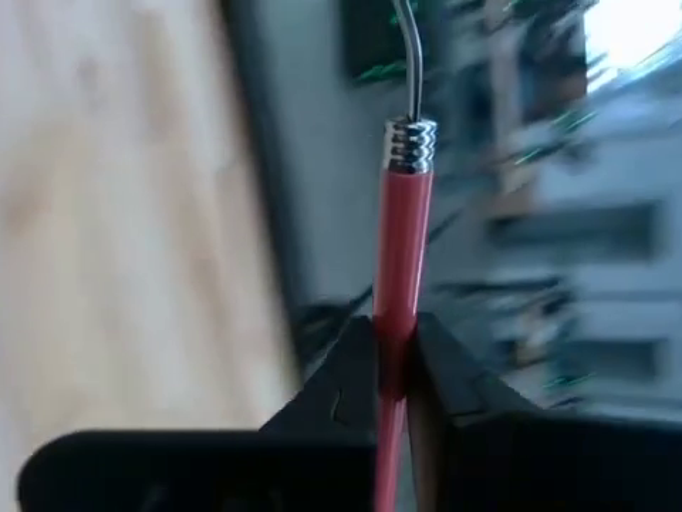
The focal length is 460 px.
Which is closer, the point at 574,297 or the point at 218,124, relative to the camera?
the point at 218,124

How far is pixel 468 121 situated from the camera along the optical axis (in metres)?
2.379

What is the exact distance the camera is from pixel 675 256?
276.5 cm

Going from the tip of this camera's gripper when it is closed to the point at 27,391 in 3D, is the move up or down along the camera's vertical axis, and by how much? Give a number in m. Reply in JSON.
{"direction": "down", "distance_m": 0.053}

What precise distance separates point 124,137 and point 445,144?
7.444 feet

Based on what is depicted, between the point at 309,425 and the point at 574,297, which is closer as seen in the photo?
the point at 309,425

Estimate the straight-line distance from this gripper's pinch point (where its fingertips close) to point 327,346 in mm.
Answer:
367

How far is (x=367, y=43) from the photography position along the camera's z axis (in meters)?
2.184

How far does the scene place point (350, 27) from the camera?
2184 millimetres

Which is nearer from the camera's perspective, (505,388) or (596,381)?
(505,388)

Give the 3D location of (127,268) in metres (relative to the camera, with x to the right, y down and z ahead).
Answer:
(-0.141, 0.008, 0.301)

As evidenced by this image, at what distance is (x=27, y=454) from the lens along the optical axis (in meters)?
0.239

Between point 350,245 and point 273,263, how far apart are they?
1930 millimetres

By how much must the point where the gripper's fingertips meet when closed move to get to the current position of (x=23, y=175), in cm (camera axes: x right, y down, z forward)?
(-18.0, -6.2, 13.4)

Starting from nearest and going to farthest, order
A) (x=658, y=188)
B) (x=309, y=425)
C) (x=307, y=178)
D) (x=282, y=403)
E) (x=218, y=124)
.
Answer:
(x=309, y=425) → (x=218, y=124) → (x=282, y=403) → (x=307, y=178) → (x=658, y=188)

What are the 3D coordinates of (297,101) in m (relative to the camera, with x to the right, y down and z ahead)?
(-0.181, -0.638, 1.908)

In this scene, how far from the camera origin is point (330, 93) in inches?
85.58

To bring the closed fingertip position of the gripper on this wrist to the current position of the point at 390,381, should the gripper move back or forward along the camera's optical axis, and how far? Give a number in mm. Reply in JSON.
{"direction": "back", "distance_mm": 22}

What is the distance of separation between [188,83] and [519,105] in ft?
7.788

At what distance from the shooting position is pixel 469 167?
7.949 feet

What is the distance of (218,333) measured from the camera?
0.380 m

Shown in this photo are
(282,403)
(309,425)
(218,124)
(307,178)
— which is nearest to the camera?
(309,425)

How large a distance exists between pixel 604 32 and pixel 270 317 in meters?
2.941

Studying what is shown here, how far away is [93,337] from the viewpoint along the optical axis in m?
0.277

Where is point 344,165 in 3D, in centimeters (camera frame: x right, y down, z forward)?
(1.7, -45.0, 231.0)

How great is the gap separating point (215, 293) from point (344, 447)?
1.175 feet

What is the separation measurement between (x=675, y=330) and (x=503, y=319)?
997mm
